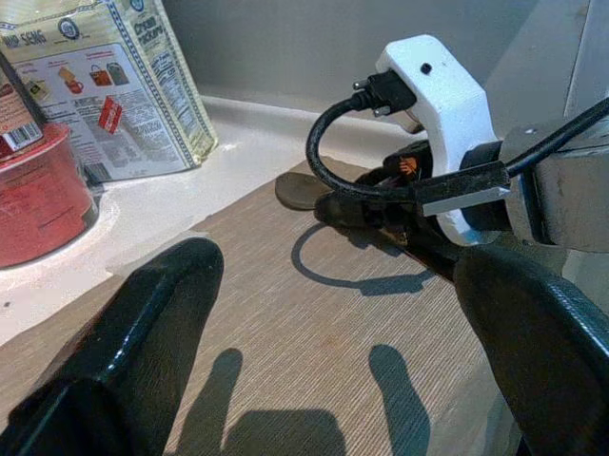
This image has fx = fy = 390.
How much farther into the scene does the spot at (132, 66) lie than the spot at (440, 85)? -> roughly 0.154 m
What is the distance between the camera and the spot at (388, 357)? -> roughly 0.193 m
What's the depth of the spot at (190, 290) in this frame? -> roughly 0.080 m
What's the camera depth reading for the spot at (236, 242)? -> roughly 0.292 m
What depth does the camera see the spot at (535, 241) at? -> roughly 0.168 m
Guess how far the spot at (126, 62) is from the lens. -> roughly 0.338 m
